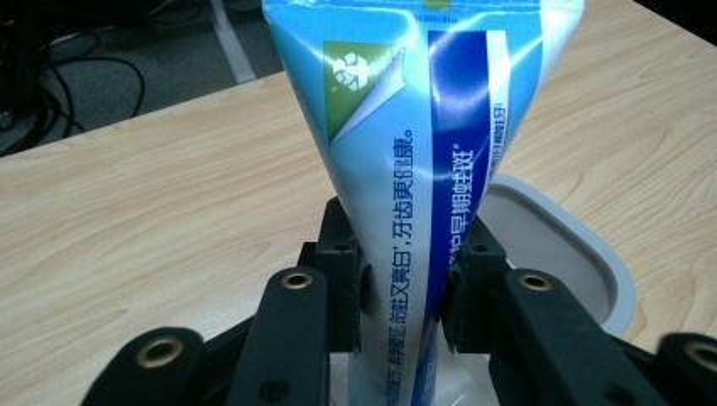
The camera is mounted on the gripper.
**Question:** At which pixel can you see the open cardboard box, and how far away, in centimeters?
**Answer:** The camera can't see the open cardboard box from here.

**Question:** At which pixel can you see a toothpaste tube, and how far away, in centimeters?
**Answer:** column 413, row 159, 7.2 centimeters

